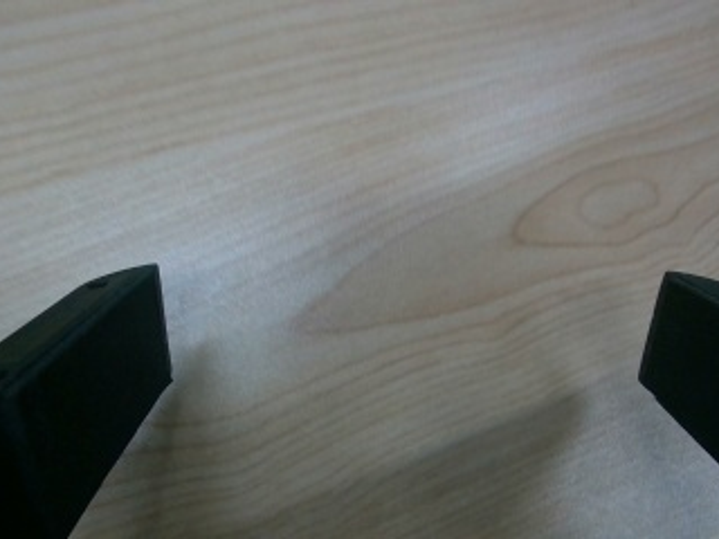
Question: 5 centimetres: is pixel (333, 470) farther than that from the camera?
Answer: Yes

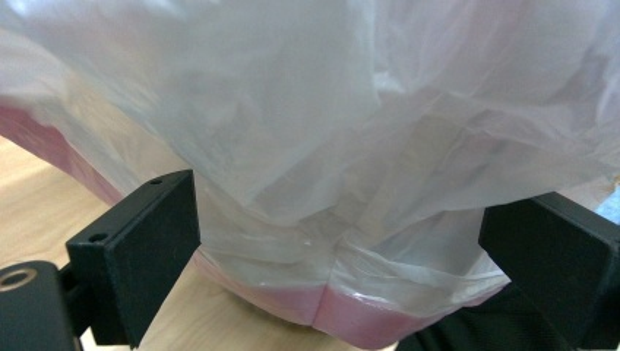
Question: 12 centimetres: is pixel (582, 108) farther than that from the camera?
Answer: No

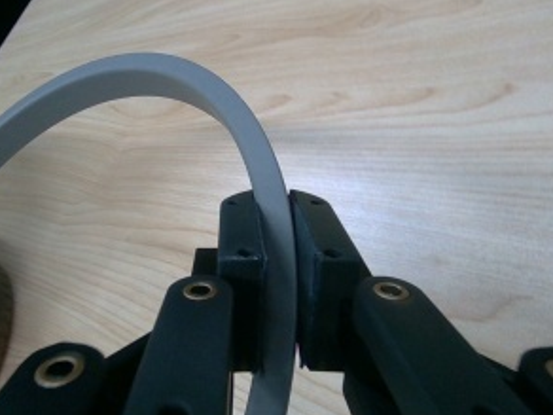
Question: 33 centimetres: is pixel (355, 144) farther than that from the camera?
Answer: No

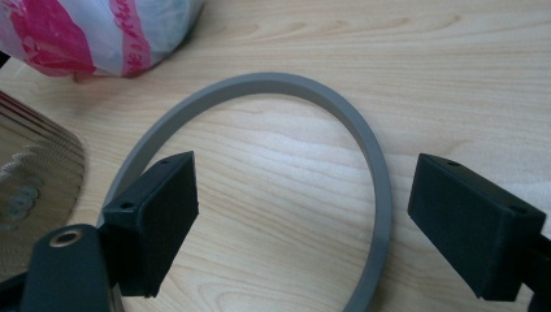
Question: 10 centimetres: is pixel (213, 241) farther than that from the camera?
Answer: Yes

